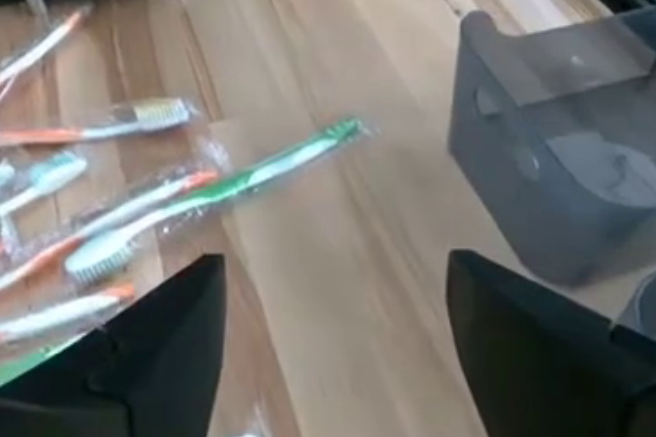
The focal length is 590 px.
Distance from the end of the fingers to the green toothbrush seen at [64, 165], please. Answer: 28 centimeters.
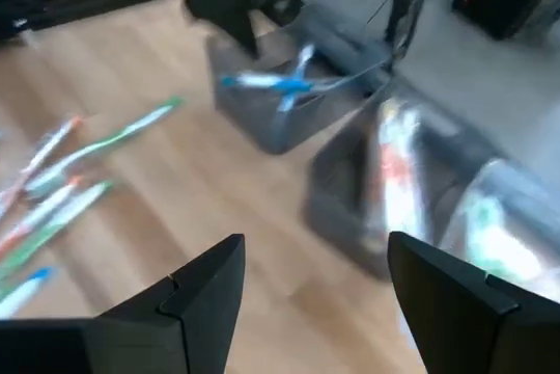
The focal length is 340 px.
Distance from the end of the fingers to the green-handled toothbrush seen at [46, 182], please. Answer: 33 centimeters.
